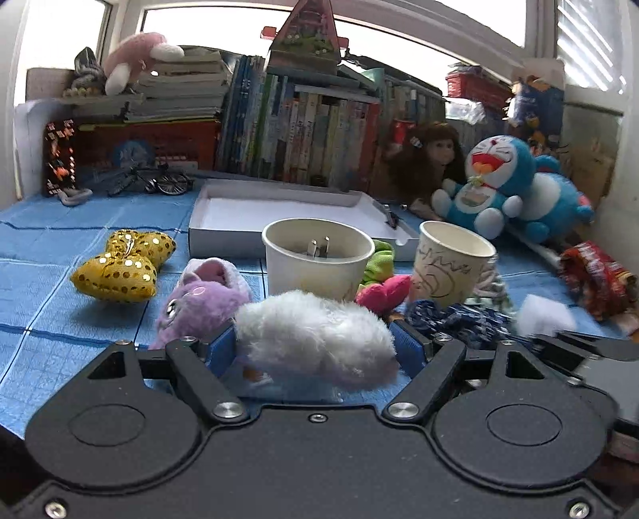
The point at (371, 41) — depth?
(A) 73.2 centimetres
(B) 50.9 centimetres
(A)
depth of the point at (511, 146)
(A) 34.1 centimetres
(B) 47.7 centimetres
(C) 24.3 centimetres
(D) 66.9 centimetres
(B)
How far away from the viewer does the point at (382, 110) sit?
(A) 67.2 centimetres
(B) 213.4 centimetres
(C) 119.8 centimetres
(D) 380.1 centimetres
(A)
